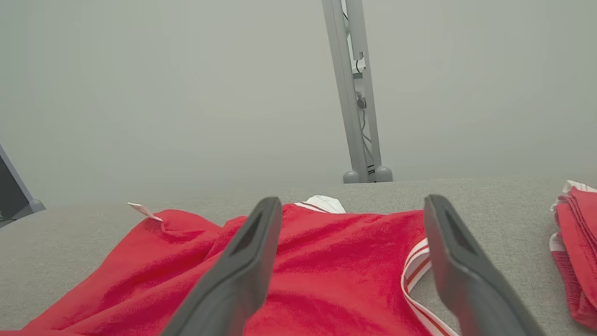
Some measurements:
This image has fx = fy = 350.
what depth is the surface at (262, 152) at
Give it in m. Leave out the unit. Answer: 0.856
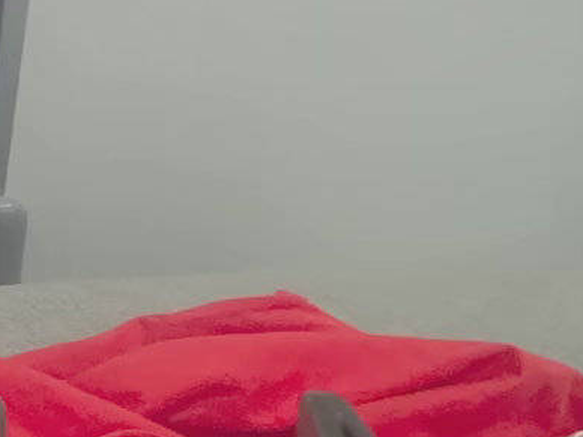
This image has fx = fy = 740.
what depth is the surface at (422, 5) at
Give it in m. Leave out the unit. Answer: 0.751
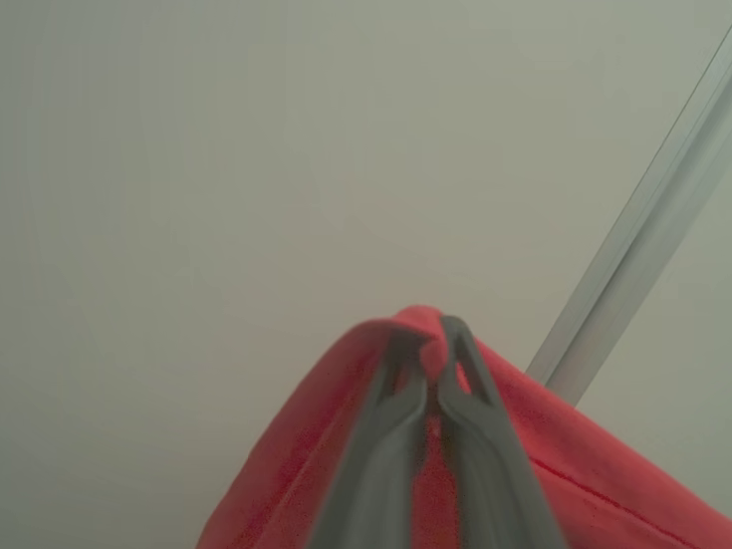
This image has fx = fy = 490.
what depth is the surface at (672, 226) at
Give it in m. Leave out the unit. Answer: 0.402
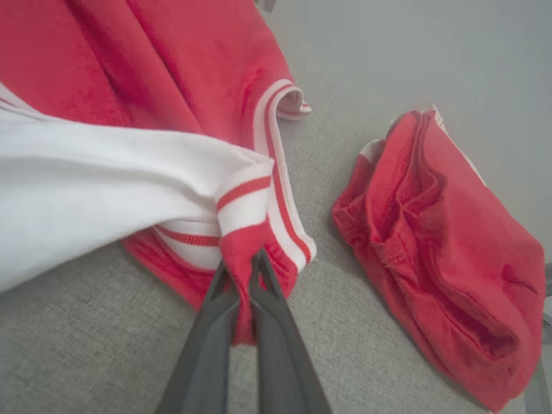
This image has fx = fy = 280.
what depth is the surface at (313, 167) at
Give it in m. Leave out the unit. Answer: 0.191
